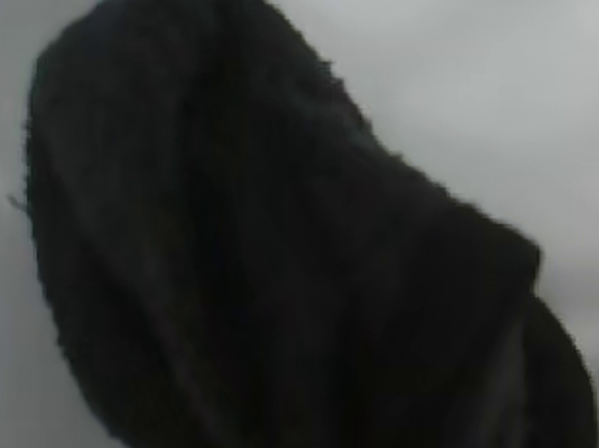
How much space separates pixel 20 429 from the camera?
14.1 centimetres

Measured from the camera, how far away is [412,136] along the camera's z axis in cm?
13.2

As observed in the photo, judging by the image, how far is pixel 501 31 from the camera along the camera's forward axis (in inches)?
5.10

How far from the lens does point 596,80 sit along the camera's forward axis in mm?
127

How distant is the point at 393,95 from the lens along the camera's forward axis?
0.13m

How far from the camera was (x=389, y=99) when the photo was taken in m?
0.13

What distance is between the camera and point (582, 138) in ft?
0.42

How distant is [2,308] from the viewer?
0.14m
